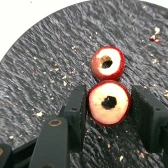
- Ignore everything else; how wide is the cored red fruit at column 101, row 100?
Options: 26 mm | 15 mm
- 26 mm
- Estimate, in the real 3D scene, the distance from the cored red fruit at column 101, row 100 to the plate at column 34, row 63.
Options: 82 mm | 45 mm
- 82 mm
